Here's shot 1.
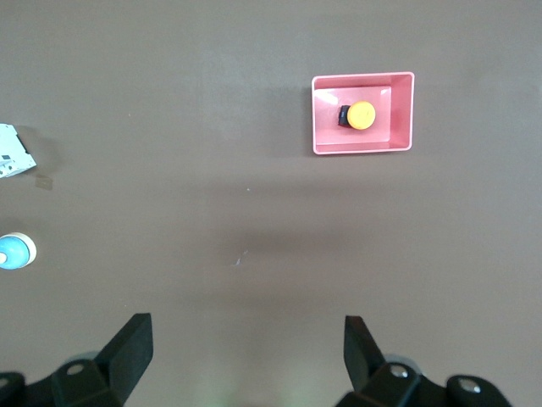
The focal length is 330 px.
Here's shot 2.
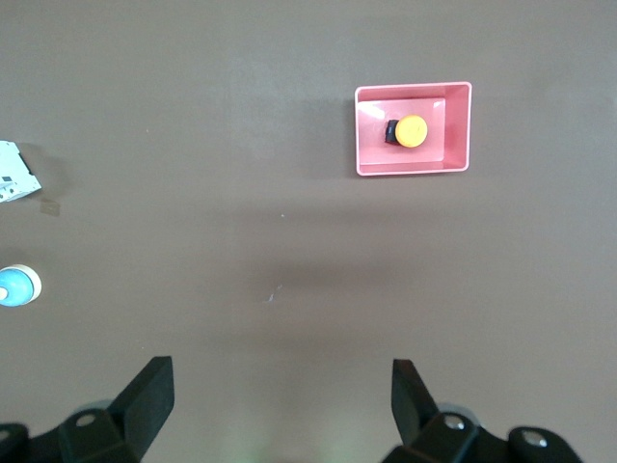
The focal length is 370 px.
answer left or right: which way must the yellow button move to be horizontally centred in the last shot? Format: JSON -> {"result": "left"}
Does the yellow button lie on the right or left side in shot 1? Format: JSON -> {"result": "right"}
